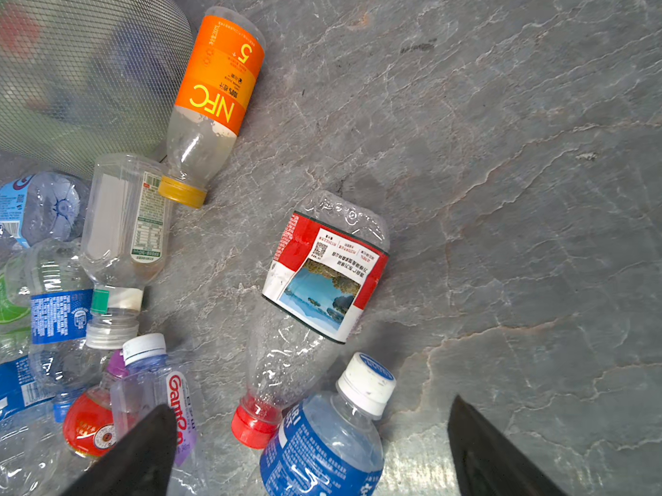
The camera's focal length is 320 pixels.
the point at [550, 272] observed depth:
8.4 inches
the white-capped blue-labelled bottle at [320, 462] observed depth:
7.0 inches
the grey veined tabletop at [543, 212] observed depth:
8.6 inches
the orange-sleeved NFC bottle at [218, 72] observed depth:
10.2 inches
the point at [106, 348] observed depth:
10.6 inches
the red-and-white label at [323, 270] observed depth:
8.5 inches
